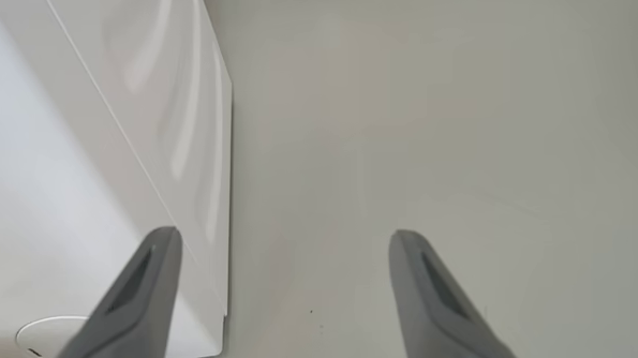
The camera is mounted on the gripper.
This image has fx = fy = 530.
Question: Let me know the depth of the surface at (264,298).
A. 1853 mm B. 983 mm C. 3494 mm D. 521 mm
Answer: D

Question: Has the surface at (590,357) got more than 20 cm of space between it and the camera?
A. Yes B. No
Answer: A

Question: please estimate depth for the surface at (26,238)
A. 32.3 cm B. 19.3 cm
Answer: A

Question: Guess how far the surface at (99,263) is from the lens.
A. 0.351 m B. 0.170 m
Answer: A

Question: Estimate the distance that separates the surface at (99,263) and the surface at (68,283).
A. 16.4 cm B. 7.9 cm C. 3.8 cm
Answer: C

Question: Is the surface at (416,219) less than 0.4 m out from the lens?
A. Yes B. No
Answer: B

